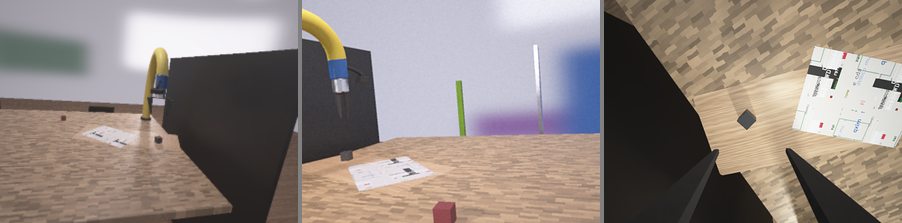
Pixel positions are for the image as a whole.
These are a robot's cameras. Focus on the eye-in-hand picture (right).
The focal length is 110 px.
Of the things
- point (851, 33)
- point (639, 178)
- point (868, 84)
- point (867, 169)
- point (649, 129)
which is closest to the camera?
point (639, 178)

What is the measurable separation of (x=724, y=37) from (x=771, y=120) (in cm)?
23.3

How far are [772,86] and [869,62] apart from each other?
23.6 centimetres

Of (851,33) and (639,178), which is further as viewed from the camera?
(851,33)

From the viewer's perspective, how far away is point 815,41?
26.3cm

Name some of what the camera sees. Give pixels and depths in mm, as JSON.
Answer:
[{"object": "cube", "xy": [746, 119], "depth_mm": 271}]

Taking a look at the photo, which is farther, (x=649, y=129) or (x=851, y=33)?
(x=649, y=129)

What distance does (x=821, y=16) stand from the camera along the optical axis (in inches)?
9.93

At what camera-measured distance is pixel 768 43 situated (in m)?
0.265

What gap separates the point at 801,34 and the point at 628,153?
462 mm

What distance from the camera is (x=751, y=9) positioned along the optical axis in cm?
25.1

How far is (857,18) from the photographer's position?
25.2cm

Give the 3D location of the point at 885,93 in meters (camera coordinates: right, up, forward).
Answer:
(0.335, 0.044, 0.286)

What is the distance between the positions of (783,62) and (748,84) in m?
0.100

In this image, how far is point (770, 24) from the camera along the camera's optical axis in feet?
0.842

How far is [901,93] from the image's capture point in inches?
11.23

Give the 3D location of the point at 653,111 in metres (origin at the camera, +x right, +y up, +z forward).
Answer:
(-0.302, -0.001, 0.344)

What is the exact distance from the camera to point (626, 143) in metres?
0.247
